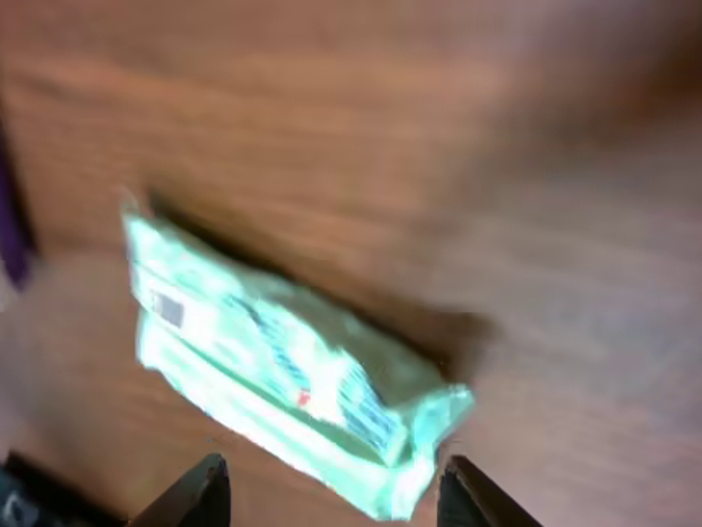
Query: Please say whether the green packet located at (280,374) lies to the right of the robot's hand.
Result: no
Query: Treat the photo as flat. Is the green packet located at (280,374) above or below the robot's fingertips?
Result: above
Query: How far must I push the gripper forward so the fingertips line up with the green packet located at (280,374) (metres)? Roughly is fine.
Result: 0.06
